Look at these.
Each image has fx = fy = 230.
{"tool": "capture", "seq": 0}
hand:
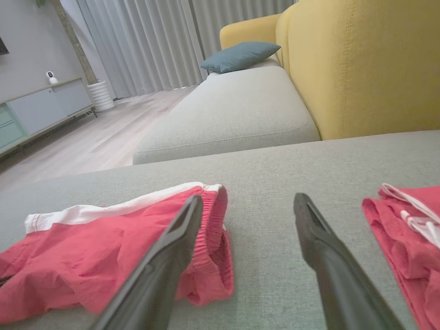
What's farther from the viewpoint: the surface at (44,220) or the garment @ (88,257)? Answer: The surface at (44,220)
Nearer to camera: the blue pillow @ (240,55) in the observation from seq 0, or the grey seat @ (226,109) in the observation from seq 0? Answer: The grey seat
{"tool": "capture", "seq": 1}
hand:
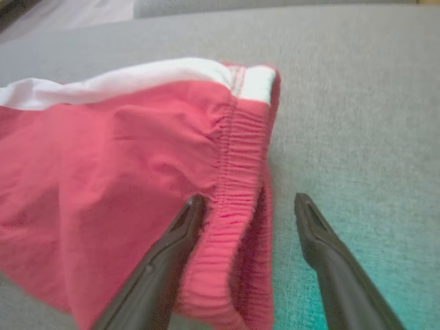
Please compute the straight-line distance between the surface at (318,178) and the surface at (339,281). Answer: Approx. 67 millimetres
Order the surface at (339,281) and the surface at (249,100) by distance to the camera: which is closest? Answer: The surface at (339,281)
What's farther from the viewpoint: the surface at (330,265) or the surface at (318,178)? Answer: The surface at (318,178)
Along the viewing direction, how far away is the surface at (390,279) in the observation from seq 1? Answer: Approx. 86 millimetres
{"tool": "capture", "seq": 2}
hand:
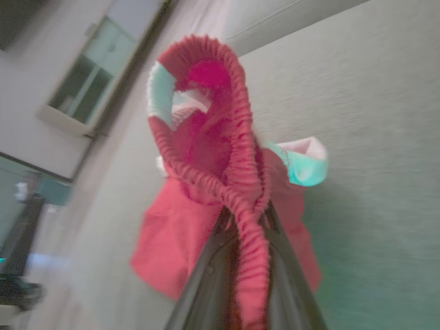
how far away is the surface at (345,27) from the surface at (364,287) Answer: Approx. 270 millimetres
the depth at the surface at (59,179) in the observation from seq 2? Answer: Approx. 2191 millimetres
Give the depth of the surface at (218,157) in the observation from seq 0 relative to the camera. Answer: Approx. 446 millimetres
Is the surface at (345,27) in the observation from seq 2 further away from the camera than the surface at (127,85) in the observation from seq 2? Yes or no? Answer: No
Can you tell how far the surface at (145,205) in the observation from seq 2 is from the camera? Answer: Approx. 354 millimetres
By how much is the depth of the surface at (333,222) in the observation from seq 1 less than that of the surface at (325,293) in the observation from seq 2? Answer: 32 millimetres
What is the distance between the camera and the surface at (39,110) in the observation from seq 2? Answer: Approx. 1990 millimetres
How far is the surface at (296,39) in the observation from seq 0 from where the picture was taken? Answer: Approx. 1027 millimetres
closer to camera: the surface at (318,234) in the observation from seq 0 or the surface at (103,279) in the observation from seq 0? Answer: The surface at (318,234) in the observation from seq 0
